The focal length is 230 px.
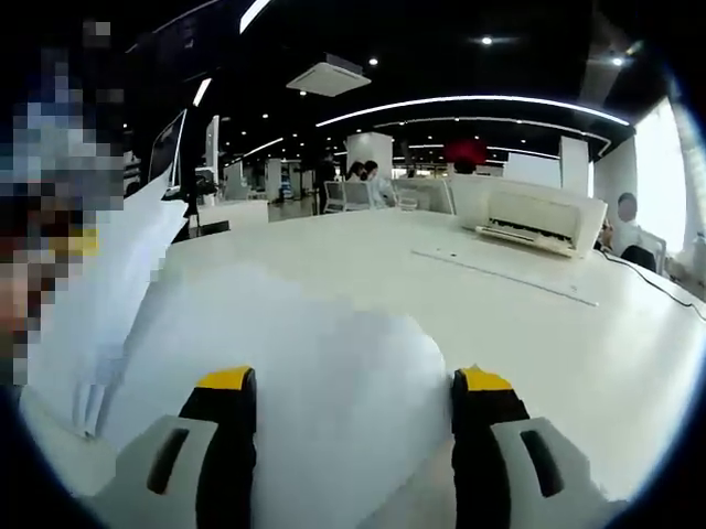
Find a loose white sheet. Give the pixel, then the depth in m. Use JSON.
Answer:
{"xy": [287, 375], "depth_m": 0.119}

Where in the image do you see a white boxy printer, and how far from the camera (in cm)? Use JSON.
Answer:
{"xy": [541, 218], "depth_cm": 42.7}

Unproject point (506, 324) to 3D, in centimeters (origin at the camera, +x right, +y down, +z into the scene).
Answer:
(13.0, 4.8, 16.2)

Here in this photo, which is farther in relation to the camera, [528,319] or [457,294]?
[457,294]

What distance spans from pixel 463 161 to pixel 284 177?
3669mm

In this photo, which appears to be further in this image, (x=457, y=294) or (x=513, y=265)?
(x=513, y=265)

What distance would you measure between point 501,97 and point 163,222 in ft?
14.326

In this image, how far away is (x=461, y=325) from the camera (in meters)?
0.167

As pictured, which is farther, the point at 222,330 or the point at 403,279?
the point at 403,279

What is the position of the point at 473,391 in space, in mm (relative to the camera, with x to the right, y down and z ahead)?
(52, 53, 80)

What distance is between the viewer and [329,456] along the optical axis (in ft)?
0.242

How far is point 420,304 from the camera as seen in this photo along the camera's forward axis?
20.2cm

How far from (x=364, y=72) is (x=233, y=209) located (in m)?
2.882

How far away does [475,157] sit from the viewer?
91.80 inches

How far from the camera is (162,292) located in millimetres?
211

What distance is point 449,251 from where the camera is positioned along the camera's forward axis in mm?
362

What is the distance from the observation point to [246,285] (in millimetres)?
239

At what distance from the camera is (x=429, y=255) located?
34.1 cm

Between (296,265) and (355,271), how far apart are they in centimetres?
8.3
